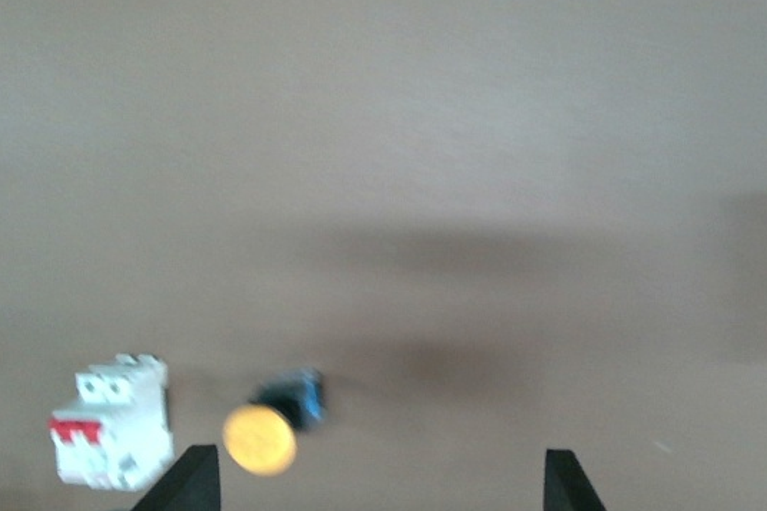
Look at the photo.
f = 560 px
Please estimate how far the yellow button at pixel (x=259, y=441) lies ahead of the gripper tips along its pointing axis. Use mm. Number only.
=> 139
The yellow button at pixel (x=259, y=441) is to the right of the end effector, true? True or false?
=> false
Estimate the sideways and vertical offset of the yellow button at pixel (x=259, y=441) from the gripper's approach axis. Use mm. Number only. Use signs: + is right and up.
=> [-80, -57]
